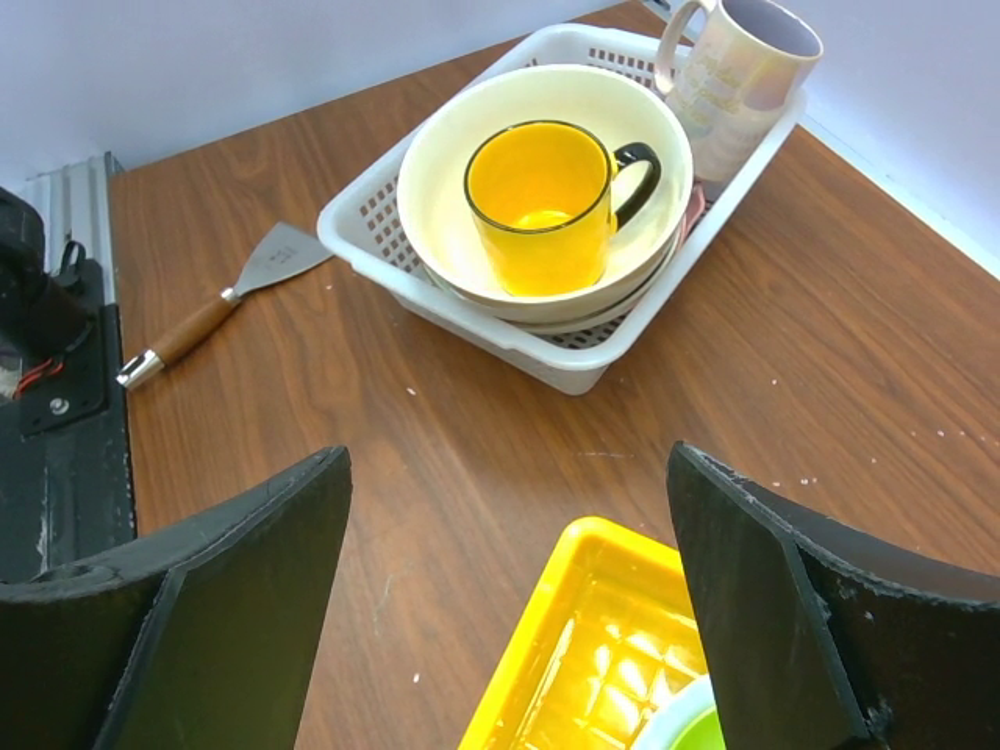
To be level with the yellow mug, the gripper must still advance 11 inches.
